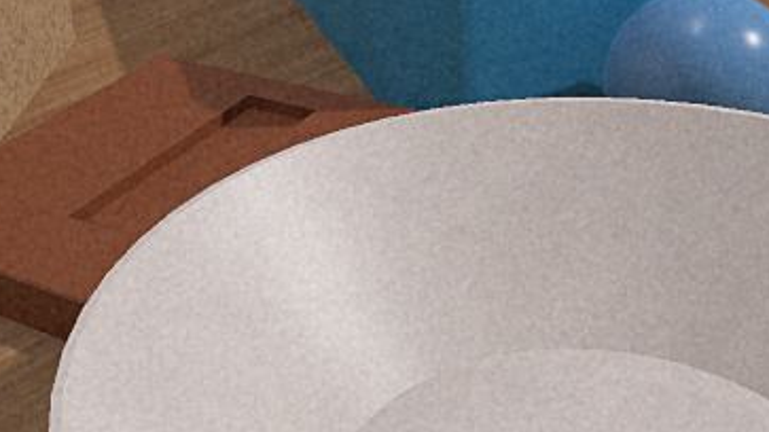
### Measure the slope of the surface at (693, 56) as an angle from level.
52°

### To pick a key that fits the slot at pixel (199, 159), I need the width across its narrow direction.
0.020 m

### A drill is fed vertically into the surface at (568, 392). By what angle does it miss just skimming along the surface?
90°

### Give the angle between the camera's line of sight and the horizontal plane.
31°

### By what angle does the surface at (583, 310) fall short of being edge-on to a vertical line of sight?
46°

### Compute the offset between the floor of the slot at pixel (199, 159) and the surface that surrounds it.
0.004 m

